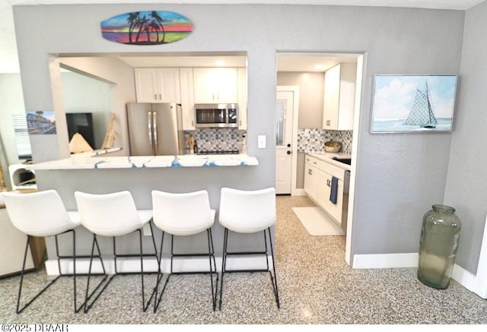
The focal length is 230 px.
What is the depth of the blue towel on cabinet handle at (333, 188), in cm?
315.8
